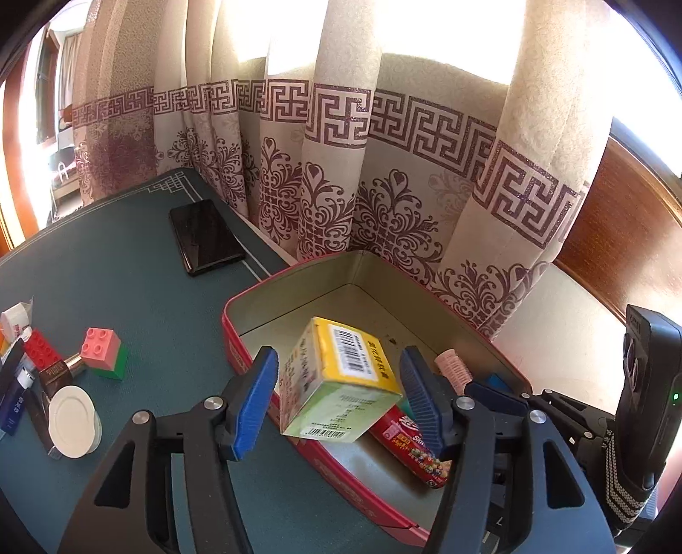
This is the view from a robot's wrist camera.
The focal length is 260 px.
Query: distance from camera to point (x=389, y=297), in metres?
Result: about 0.294 metres
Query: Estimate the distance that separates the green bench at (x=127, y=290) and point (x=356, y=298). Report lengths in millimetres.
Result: about 281 millimetres
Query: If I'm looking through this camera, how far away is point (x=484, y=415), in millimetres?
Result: about 67 millimetres
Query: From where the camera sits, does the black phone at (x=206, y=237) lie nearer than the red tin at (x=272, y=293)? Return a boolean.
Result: false
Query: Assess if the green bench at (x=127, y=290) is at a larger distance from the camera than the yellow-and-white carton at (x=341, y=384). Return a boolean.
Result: true
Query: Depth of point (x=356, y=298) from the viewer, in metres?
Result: about 0.306 metres
